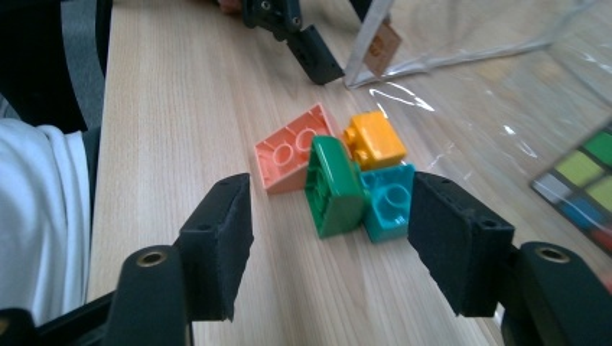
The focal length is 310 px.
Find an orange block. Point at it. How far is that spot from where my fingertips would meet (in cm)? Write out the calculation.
Where the fingertips would meet: at (330, 197), depth: about 11.2 cm
Orange block: at (377, 149), depth: about 16.1 cm
Forward = object depth - fingertip depth = 16.1 - 11.2 = 4.9 cm
Right of the fingertips: about 2.8 cm
Down from the fingertips: about -2.1 cm
Distance = sqrt(forward^2 + right^2 + down^2) = sqrt(4.9^2 + 2.8^2 + (-2.1)^2) = 6.0 cm
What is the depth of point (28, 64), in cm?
34.2
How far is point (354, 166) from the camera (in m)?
0.162
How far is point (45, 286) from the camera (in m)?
0.184
